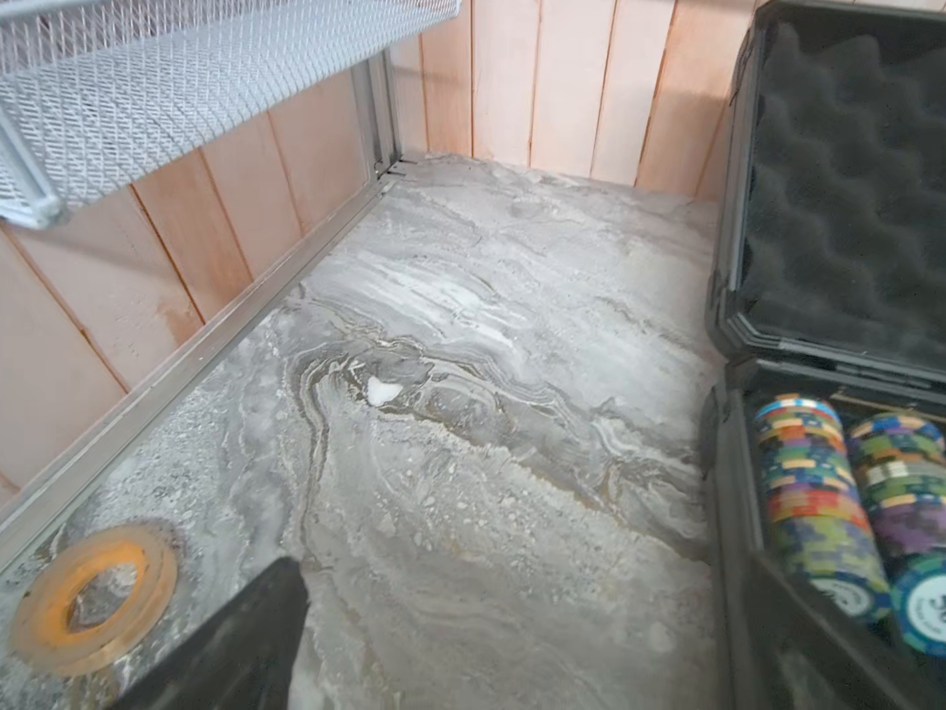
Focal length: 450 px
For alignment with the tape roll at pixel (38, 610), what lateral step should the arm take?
7.6 in left
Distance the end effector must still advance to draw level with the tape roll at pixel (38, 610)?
1.8 in
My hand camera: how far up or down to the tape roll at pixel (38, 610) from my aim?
3.4 in down
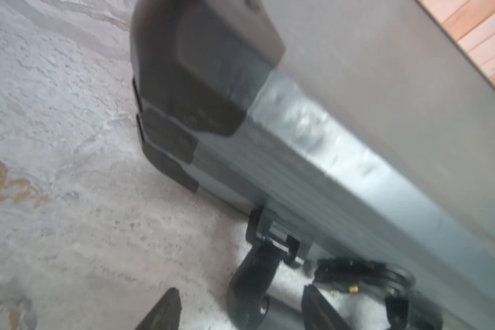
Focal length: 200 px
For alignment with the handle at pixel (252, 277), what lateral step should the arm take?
0.2 in right
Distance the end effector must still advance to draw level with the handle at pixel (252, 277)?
0.6 in
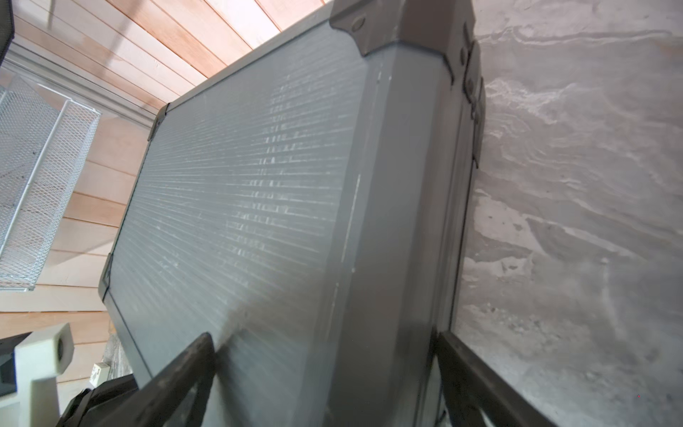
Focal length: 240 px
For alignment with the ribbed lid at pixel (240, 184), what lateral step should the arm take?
1.8 in left
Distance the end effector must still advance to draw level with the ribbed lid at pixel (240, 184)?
2.0 in
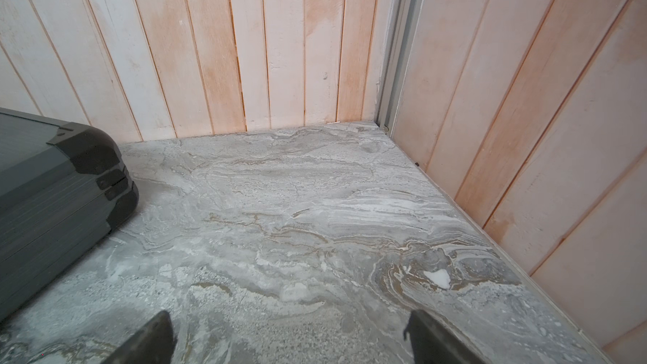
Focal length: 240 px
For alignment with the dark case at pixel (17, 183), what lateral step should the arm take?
8.4 in left
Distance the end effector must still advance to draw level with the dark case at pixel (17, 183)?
4.0 in
